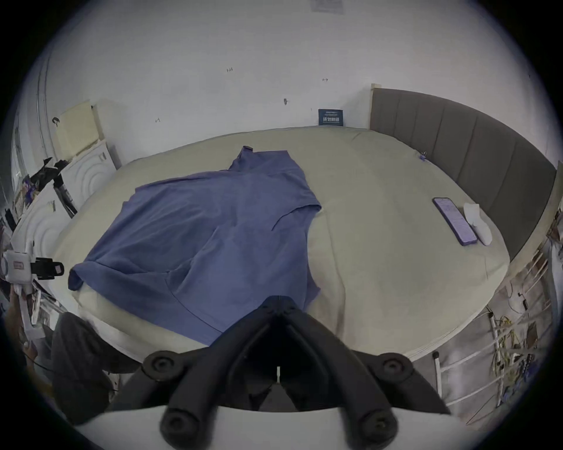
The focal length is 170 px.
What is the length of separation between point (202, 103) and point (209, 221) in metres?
1.08

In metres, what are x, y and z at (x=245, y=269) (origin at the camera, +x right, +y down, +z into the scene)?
(-0.051, 0.062, 0.225)

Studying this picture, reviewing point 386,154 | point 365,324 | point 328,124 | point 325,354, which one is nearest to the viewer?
point 325,354

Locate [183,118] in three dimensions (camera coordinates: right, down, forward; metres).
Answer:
(-0.709, -0.777, 0.908)

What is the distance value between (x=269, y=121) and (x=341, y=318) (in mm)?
1167

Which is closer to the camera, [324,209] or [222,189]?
[324,209]

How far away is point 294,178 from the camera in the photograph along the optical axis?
15.63 inches

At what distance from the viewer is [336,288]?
0.21 meters

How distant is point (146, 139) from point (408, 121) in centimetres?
177.9

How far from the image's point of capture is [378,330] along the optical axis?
6.44 inches

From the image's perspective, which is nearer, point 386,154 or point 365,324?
point 365,324

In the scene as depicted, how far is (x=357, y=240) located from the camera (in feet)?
0.88

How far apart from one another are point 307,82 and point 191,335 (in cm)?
127.5

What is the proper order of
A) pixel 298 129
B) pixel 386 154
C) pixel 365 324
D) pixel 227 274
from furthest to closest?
pixel 298 129 > pixel 386 154 > pixel 227 274 > pixel 365 324

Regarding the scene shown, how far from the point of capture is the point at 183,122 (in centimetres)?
92.8

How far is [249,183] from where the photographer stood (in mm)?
389

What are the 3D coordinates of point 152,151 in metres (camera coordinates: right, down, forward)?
(-1.080, -0.625, 1.036)

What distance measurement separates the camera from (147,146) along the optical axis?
39.42 inches

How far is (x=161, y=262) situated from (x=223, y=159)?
49.8 cm

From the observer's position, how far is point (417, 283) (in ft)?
0.63

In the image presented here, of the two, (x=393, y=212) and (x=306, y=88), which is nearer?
(x=393, y=212)

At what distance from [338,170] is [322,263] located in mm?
308

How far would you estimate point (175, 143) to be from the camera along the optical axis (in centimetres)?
102.7
